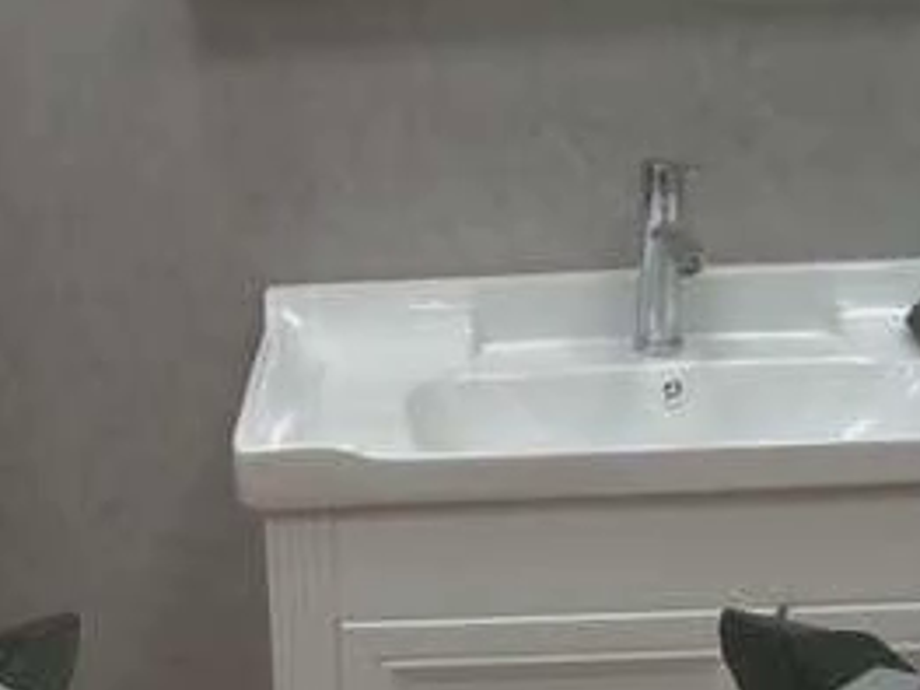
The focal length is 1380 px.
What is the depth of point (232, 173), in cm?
139.2
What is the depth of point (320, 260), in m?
1.411
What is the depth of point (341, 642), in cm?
102.0
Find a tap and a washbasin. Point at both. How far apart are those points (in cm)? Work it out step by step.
Tap: at (669, 250), depth ≈ 128.7 cm
Washbasin: at (484, 390), depth ≈ 131.4 cm
Gap across the image ≈ 21.6 cm
Depth gap = 131.4 − 128.7 = 2.7 cm
Distance = √(gap across the image² + depth gap²) = √(21.6² + 2.7²) = 21.8 cm
